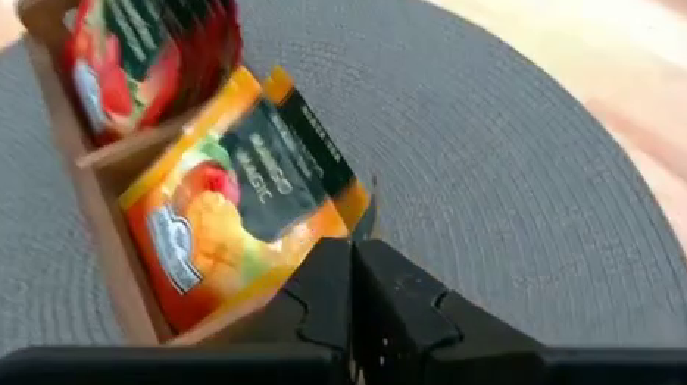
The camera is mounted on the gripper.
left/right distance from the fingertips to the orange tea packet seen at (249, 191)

Left by 2.8 cm

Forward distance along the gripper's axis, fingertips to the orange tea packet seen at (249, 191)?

Roughly 4.7 cm

